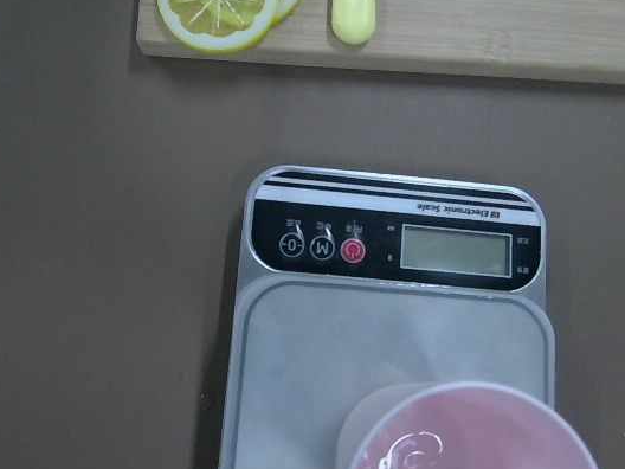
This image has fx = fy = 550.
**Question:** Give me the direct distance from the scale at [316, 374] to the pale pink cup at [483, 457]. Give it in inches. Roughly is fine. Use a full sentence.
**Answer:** A string stretched from the scale at [316, 374] to the pale pink cup at [483, 457] would measure 3 inches.

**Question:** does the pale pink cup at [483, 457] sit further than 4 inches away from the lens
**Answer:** Yes.

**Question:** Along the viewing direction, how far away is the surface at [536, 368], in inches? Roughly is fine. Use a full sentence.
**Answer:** From the viewpoint of this photo, the surface at [536, 368] is 10 inches away.

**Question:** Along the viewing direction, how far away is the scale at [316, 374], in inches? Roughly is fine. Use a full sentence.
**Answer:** In this image, the depth of the scale at [316, 374] is roughly 10 inches.

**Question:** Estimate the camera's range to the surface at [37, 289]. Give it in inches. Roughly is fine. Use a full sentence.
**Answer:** From the lens, the surface at [37, 289] is about 11 inches away.

